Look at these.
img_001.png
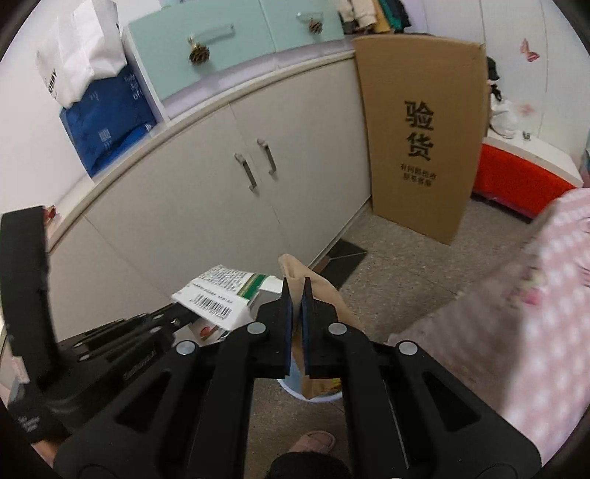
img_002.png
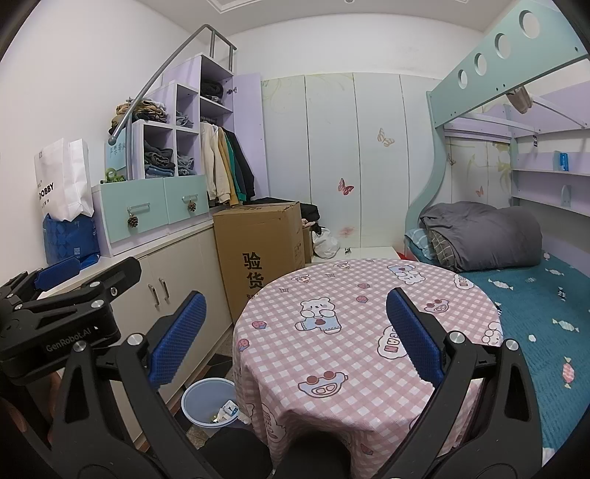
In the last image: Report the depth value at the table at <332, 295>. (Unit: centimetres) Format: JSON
{"estimate_cm": 51.2}
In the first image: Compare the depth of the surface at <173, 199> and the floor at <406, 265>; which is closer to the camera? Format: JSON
{"estimate": "surface at <173, 199>"}
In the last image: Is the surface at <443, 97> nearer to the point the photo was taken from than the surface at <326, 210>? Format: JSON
{"estimate": true}
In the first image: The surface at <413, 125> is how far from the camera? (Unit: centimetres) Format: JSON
{"estimate_cm": 64.5}
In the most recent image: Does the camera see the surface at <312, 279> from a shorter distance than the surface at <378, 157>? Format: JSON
{"estimate": true}
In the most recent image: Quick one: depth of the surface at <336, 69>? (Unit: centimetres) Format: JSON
{"estimate_cm": 153.7}
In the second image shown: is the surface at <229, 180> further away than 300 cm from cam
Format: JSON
{"estimate": false}
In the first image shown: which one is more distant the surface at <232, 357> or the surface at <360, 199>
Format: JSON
{"estimate": "surface at <360, 199>"}
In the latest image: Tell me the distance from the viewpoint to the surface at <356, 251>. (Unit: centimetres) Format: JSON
{"estimate_cm": 170.7}
